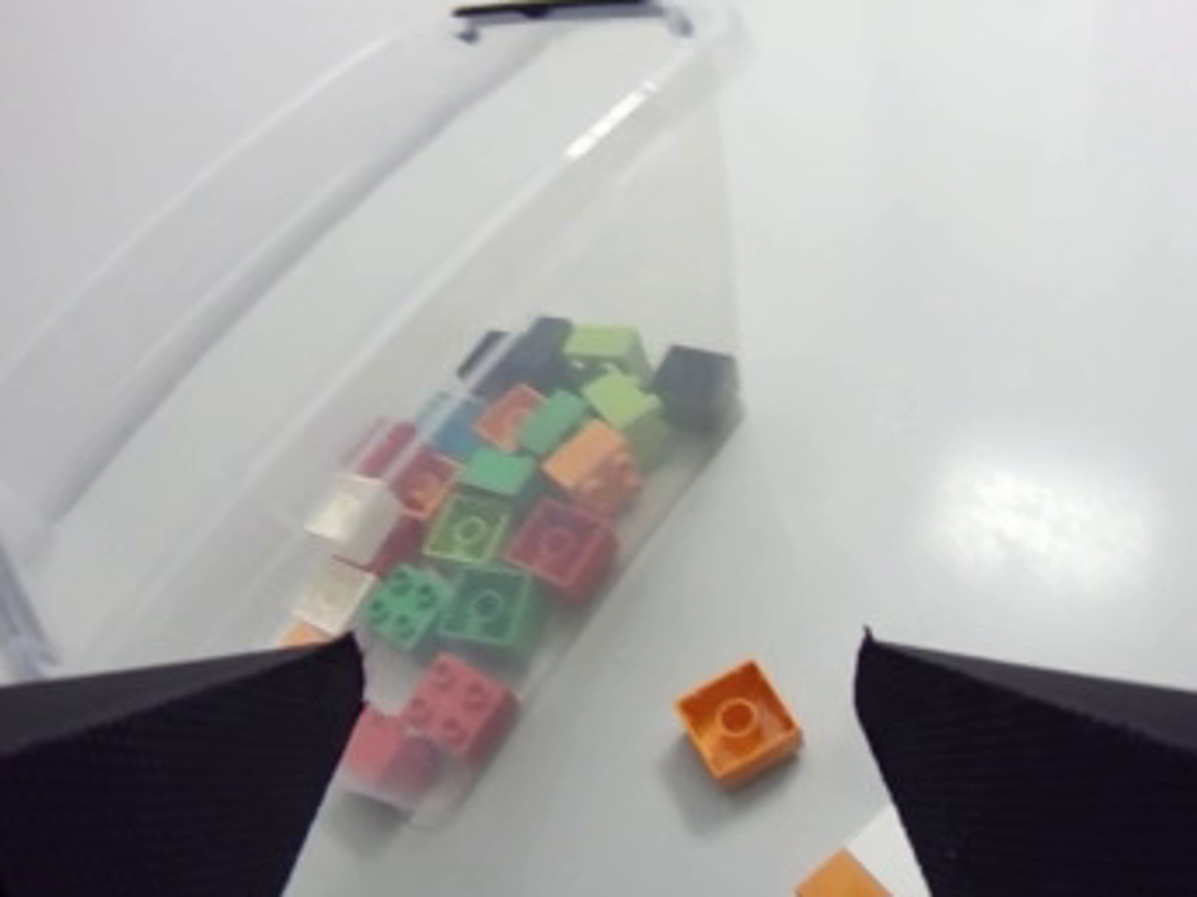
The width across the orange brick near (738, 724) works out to 3.5cm.
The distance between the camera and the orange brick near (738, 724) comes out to 25.3cm.
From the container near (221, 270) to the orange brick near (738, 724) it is 26.3cm.
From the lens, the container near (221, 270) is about 29.0cm away.
